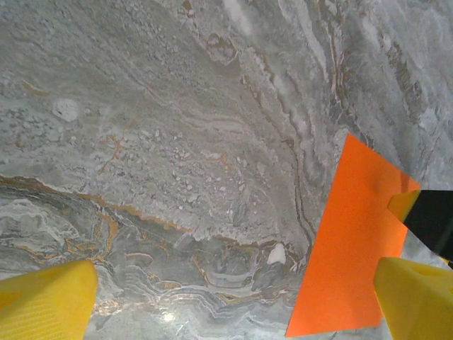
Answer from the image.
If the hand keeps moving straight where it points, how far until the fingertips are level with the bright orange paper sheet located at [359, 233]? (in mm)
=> around 171 mm
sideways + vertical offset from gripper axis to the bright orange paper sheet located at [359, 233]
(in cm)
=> right: 13.5 cm / down: 11.7 cm
